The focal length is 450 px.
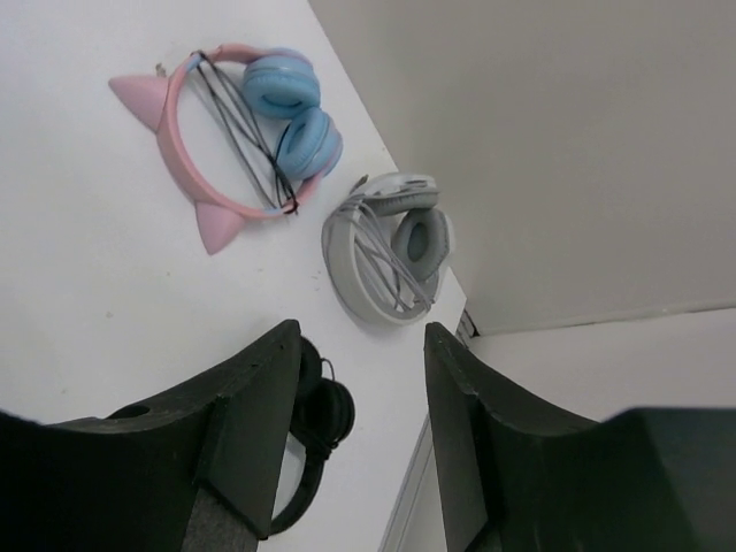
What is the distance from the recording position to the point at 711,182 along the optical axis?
22.97 inches

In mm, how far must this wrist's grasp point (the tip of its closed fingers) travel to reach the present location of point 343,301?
431

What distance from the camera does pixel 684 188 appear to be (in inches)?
23.62

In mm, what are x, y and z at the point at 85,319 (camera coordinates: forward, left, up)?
(337, 220, -35)

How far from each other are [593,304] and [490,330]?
8.15 inches

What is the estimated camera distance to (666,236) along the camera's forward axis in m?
0.65

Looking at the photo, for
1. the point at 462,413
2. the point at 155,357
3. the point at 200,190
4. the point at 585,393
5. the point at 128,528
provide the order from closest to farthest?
the point at 128,528
the point at 462,413
the point at 155,357
the point at 200,190
the point at 585,393

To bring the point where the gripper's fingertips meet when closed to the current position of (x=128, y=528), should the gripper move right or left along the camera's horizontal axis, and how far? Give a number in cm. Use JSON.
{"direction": "left", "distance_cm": 2.4}

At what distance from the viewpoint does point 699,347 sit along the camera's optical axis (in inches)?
25.71

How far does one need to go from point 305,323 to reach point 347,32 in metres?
0.42

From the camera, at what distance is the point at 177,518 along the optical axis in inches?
2.53

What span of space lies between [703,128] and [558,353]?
1.323 feet

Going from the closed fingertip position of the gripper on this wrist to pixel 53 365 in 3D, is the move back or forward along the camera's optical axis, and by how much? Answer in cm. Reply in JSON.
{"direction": "forward", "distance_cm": 16.6}

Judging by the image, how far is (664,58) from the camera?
52.1 centimetres

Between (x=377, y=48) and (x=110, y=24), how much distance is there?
14.06 inches

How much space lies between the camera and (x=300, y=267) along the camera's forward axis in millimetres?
529

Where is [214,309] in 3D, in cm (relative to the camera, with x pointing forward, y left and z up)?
(42.6, 15.5, -3.5)

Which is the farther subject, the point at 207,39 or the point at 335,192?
the point at 335,192

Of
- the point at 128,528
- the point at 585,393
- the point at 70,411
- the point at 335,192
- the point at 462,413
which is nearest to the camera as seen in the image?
the point at 128,528

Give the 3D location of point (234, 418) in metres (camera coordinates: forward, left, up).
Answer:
(0.082, 0.026, -0.026)

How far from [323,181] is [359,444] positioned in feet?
1.11

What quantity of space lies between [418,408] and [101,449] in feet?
2.17

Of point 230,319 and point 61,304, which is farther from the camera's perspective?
point 230,319

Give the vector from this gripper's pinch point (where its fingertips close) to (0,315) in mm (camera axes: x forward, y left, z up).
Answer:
(148, 245, -9)

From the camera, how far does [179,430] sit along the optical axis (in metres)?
0.06

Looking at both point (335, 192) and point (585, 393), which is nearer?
point (335, 192)

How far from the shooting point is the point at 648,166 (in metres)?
0.60
